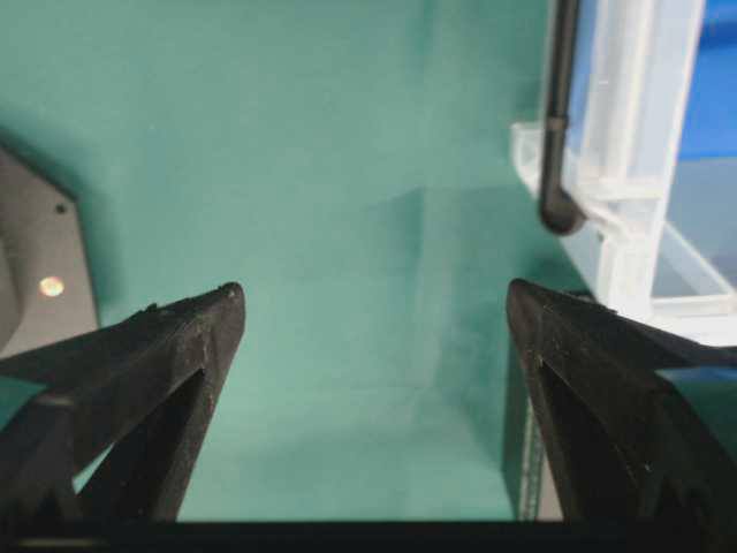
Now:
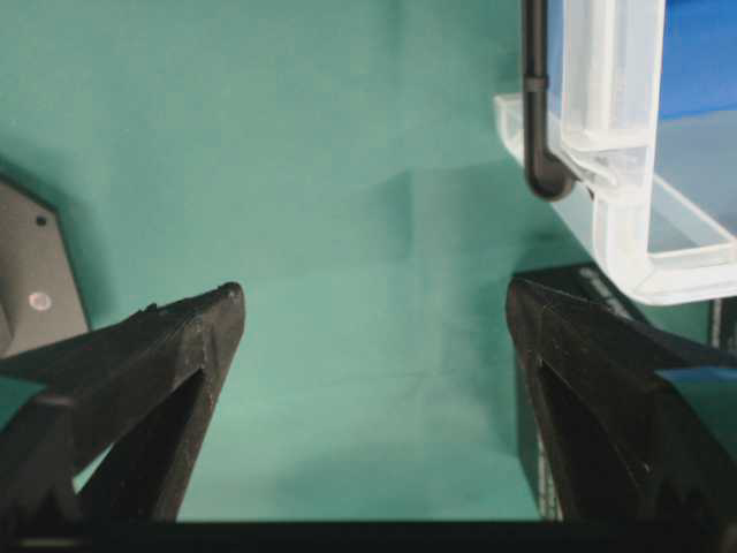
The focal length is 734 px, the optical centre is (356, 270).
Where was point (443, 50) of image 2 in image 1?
[466, 75]
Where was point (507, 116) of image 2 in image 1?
[523, 145]
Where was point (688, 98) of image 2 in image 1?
[699, 142]
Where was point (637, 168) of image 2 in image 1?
[647, 219]
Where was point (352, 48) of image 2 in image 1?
[378, 67]
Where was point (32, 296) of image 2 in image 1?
[45, 282]
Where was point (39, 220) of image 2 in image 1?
[59, 208]
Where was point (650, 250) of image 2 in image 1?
[652, 295]
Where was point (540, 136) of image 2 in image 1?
[556, 173]
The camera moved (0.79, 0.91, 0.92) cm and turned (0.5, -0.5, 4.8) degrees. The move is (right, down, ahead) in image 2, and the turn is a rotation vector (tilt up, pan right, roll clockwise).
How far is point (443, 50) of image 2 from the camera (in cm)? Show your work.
Match in image 1: (466, 75)
Lens distortion: small
With the camera's turn undone = (466, 75) rotated by (-0.5, 0.5, -4.8) degrees = (456, 73)
Disparity in y = 73 - 50 = 23 px
Pixels from centre = 73 - 270 = -197 px
Depth = (focal length × move down - pixels from centre × move ahead) / disparity = (734 × 0.91 - (-197) × 0.92) / 23 = (667.94 - (-181.24)) / 23 = 849.18 / 23 = 36.9 cm
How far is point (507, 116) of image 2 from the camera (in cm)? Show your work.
Match in image 1: (523, 145)
Lens distortion: small
With the camera's turn undone = (523, 145) rotated by (-0.5, 0.5, -4.8) degrees = (519, 138)
Disparity in y = 138 - 116 = 22 px
Pixels from centre = 138 - 270 = -132 px
Depth = (focal length × move down - pixels from centre × move ahead) / disparity = (734 × 0.91 - (-132) × 0.92) / 22 = (667.94 - (-121.44)) / 22 = 789.38 / 22 = 35.9 cm
